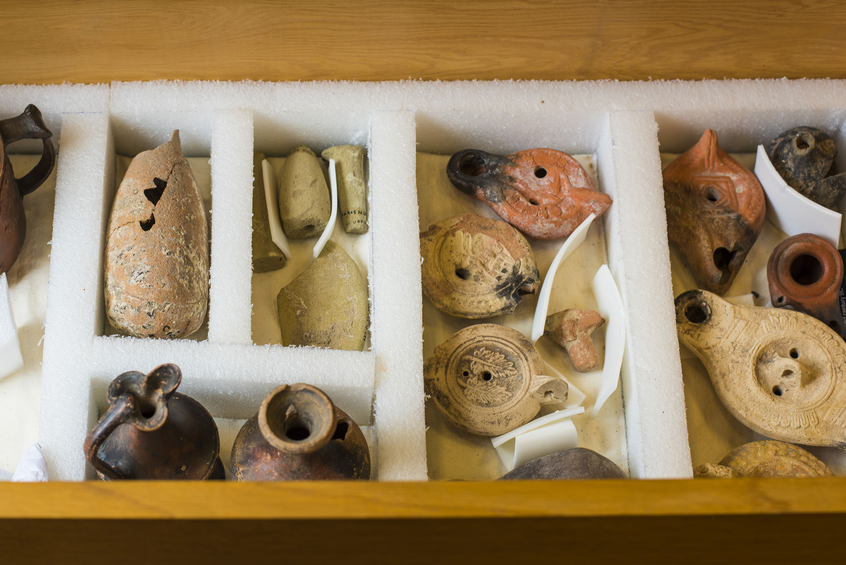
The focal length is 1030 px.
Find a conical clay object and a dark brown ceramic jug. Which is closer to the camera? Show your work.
Conical clay object: at (156, 248), depth ≈ 61.5 cm
Dark brown ceramic jug: at (154, 431), depth ≈ 54.3 cm
Comparison: 54.3 < 61.5
Closer to the camera: dark brown ceramic jug
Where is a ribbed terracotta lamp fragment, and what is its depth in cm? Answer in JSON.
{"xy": [712, 211], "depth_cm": 69.4}
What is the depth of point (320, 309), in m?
0.66
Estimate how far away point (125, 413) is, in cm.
52.3
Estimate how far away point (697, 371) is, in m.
0.69
